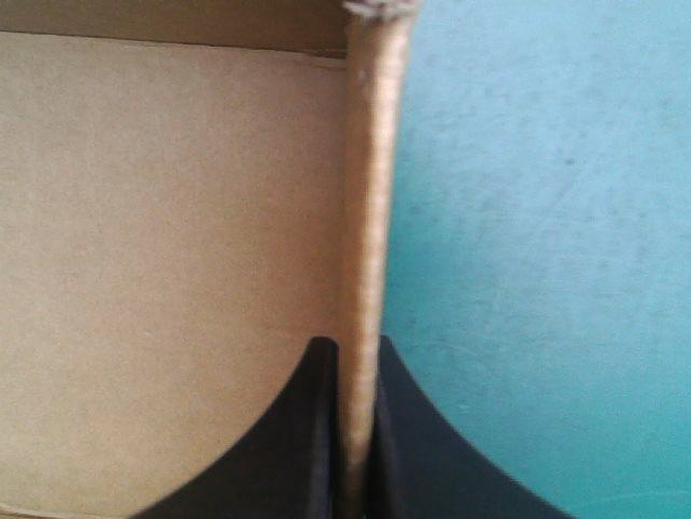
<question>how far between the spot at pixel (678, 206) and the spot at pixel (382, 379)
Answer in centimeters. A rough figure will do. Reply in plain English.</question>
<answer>About 13 centimetres.</answer>
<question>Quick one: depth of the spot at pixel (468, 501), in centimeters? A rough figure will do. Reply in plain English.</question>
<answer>It's about 6 centimetres away.</answer>
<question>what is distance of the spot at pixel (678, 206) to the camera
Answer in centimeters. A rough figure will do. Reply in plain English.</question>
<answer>It's roughly 18 centimetres from the lens.</answer>
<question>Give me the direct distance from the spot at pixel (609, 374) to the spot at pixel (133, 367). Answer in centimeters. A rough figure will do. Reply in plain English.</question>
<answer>17 centimetres or so.</answer>
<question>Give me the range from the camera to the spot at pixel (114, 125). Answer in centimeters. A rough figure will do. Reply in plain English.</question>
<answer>About 17 centimetres from the camera.</answer>
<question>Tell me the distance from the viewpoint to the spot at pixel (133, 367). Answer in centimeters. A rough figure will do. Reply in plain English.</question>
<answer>It's roughly 19 centimetres from the lens.</answer>
